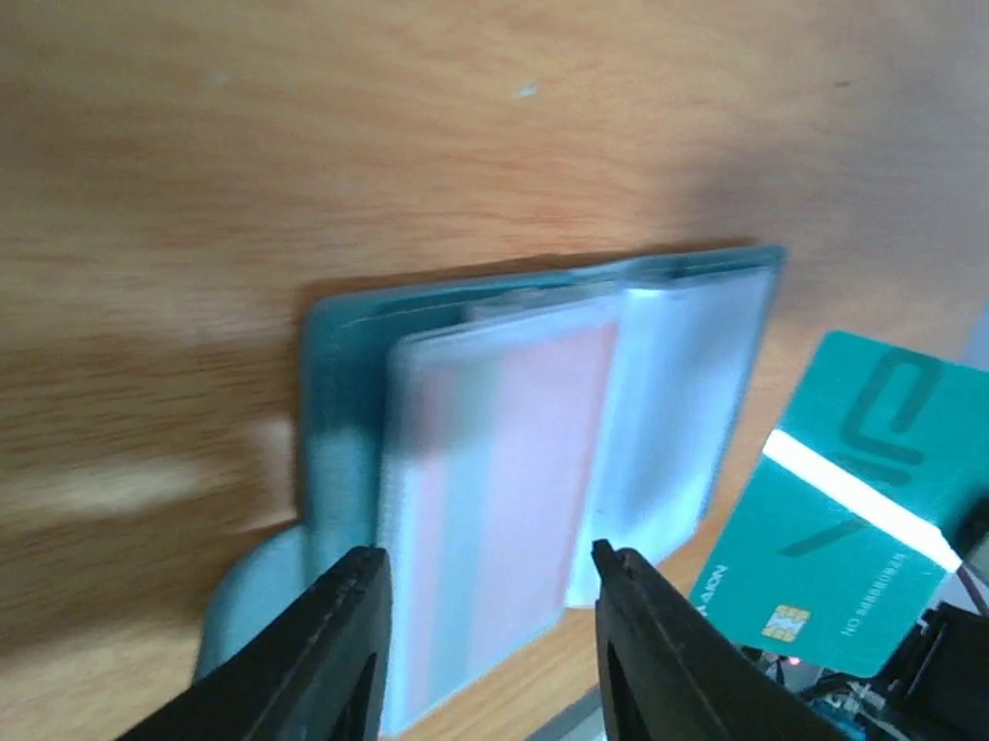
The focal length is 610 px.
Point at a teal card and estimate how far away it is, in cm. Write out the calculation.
Position in the image: (832, 554)
Endpoints: (760, 458), (956, 555)
Apparent size = √((956 − 760)² + (555 − 458)²) = 219 px
True size ≈ 4.9 cm
Distance = focal length × true size / apparent size = 610 × 4.9 / 219 = 13.6 cm
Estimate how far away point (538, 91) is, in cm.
10.6
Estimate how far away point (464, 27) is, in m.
0.09
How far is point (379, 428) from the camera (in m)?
0.10
